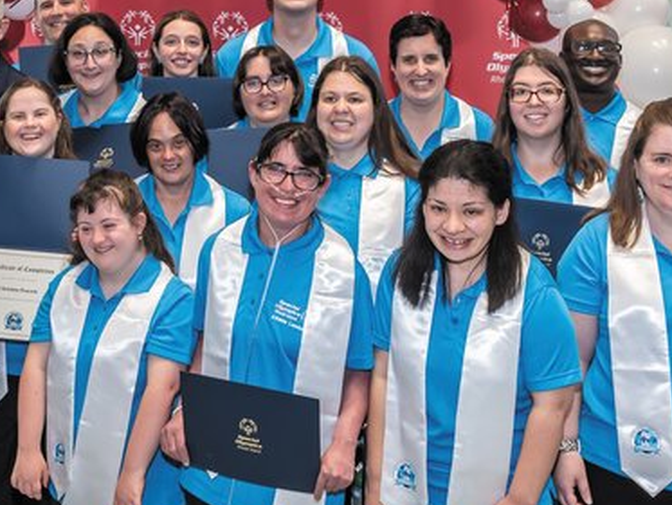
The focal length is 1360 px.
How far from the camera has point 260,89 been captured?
3905 mm

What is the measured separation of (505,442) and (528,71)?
115 centimetres

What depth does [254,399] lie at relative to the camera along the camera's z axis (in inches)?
105

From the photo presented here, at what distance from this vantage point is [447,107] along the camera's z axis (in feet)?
13.4

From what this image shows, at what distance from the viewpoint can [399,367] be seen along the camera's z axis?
280cm

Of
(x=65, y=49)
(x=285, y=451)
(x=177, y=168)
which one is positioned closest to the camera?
(x=285, y=451)

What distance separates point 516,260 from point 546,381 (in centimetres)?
25

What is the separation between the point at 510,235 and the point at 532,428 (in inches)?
15.3

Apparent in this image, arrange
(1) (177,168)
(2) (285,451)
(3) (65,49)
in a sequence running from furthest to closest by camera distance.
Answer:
1. (3) (65,49)
2. (1) (177,168)
3. (2) (285,451)

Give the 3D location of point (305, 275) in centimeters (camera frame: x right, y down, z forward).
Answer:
(-7, 5, 295)

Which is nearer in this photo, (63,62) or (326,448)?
(326,448)

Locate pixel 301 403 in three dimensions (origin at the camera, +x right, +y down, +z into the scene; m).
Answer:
(-0.07, 0.29, 2.62)

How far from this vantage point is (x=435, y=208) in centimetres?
273

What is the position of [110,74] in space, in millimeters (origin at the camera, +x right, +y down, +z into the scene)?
(-692, -546, 4130)

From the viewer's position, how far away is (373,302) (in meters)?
3.11

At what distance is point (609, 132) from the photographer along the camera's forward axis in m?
4.01

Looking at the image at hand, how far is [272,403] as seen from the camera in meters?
2.65

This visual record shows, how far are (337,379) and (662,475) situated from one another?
701 mm

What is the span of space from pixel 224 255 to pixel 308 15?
75.2 inches

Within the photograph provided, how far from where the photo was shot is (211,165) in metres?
3.66

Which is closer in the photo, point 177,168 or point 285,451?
point 285,451

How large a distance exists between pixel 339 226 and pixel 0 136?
98 centimetres

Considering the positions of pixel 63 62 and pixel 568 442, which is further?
pixel 63 62
